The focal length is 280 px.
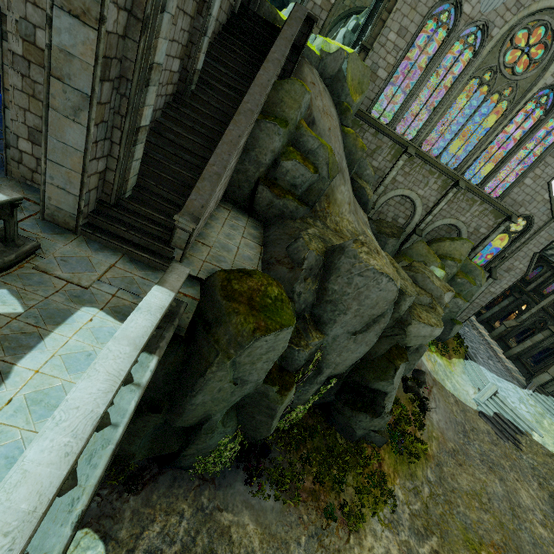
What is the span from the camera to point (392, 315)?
10328 millimetres

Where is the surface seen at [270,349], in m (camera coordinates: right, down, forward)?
(-0.16, 1.80, 6.91)

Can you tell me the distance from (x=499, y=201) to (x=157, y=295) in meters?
26.4

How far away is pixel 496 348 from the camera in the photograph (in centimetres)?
2833

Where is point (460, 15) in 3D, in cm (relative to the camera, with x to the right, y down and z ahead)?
(1064, -1521, 1609)

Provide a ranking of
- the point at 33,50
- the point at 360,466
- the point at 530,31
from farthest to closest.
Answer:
the point at 530,31 > the point at 360,466 > the point at 33,50

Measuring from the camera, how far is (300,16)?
10.1 m

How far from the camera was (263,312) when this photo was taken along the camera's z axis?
22.0 ft

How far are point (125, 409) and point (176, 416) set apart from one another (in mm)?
3542

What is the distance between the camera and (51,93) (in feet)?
16.6

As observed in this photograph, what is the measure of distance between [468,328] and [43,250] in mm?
35393

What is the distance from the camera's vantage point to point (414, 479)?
1366cm

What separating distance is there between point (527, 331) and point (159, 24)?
44.3 m

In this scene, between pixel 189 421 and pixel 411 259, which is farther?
pixel 411 259

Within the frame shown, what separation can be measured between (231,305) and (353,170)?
13.7m

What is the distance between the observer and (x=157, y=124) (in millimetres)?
8016

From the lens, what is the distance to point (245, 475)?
10.1 meters

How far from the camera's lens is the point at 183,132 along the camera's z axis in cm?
820

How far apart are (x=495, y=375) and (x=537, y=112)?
22769mm

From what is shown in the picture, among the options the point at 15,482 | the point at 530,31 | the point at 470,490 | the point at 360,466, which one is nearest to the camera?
the point at 15,482

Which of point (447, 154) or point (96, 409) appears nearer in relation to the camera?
point (96, 409)

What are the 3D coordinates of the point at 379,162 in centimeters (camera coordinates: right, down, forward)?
(762, -852, 2058)

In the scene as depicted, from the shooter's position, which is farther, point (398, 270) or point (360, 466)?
point (360, 466)
